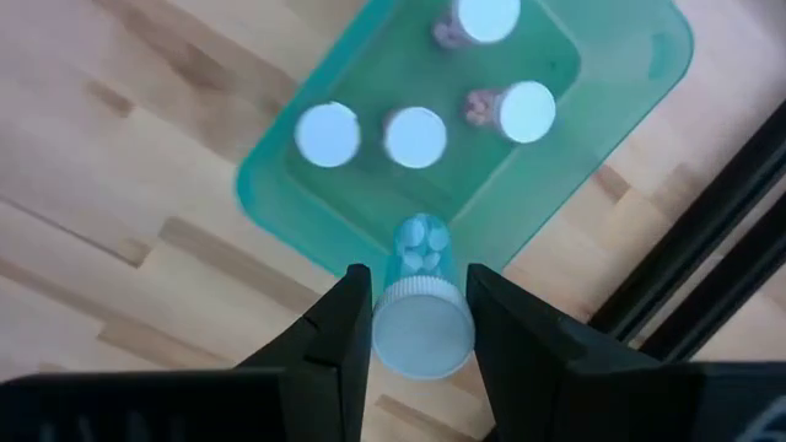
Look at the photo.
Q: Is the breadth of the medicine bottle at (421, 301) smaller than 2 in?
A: Yes
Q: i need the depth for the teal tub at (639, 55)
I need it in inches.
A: 7.5 in
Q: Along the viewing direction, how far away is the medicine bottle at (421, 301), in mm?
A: 97 mm
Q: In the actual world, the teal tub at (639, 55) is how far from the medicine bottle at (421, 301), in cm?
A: 17.7 cm
